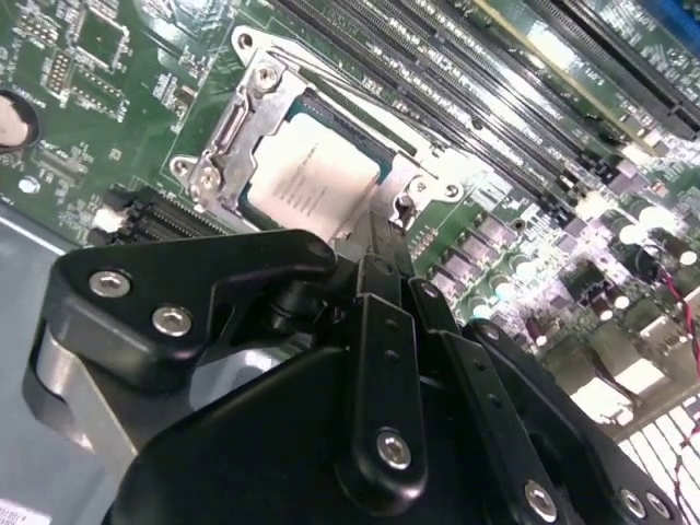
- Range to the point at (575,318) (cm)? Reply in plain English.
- The distance from the camera to the point at (575,318) is 19.9 cm.
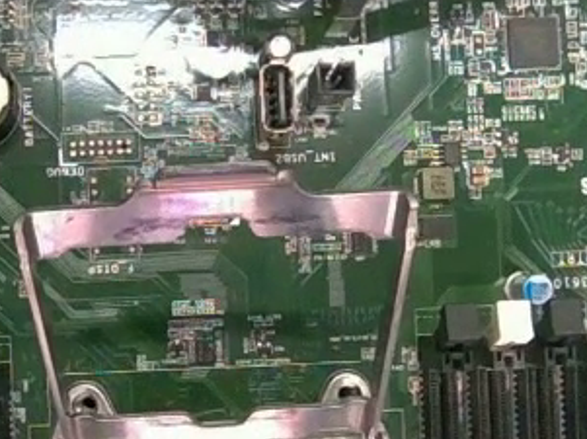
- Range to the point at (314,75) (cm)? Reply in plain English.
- The distance from the camera to the point at (314,75) is 16.7 cm.
